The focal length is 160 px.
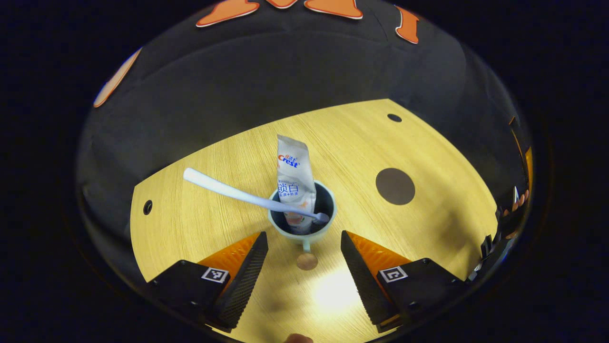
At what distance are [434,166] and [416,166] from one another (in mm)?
78

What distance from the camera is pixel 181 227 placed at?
25.7 cm

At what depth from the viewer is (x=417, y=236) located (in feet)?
0.730

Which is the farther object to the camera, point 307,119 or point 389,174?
point 307,119

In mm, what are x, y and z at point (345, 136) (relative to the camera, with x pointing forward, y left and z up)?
(395, -114, 116)

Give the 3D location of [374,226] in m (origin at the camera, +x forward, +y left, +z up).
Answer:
(0.247, -0.132, -0.111)

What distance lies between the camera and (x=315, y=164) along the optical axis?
34.0cm

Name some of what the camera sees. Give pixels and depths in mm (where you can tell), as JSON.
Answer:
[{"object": "toothbrush", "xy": [236, 194]}, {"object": "toothpaste", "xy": [292, 176]}, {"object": "cup", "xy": [285, 229]}, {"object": "pale wood table", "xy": [191, 224], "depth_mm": 263}, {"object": "dark round coaster", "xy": [395, 186], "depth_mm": 295}]

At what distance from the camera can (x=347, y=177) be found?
1.028ft

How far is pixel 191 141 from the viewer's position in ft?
1.124

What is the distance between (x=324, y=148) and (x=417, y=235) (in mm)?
318

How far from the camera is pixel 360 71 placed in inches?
13.50

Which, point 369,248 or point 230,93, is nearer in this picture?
point 369,248

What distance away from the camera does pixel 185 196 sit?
312 millimetres

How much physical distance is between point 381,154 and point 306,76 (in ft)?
0.996

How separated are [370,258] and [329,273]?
16.9cm

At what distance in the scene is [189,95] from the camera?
22.1 cm

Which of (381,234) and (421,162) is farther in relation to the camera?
(421,162)
